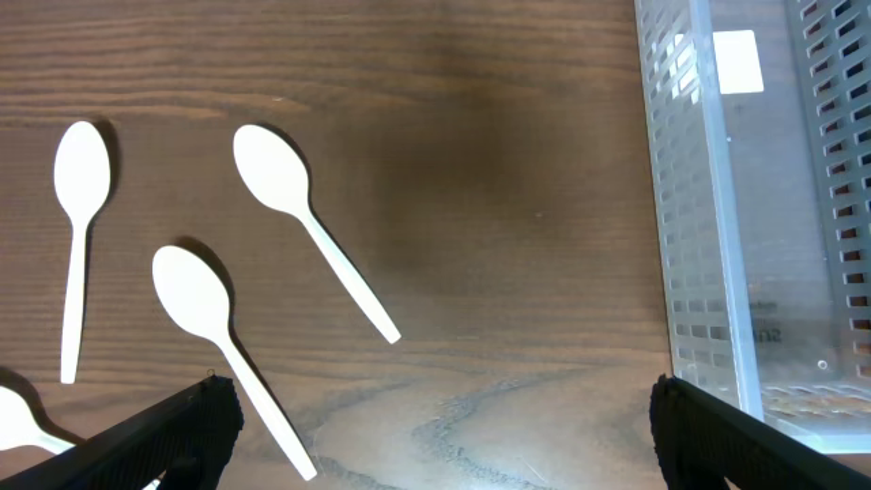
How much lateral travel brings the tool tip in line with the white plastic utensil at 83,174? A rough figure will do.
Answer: Left 24 cm.
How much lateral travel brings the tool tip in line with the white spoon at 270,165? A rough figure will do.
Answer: Left 11 cm.
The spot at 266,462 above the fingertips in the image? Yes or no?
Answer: No.
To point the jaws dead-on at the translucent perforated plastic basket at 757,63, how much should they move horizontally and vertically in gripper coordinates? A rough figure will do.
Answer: Right 22 cm / up 5 cm.
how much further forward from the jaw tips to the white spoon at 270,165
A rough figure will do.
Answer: Around 22 cm.
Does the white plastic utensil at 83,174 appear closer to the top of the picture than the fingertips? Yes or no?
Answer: Yes.
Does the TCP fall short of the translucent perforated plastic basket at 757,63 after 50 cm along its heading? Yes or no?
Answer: No.
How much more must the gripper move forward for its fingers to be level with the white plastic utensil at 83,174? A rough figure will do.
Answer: Around 21 cm.
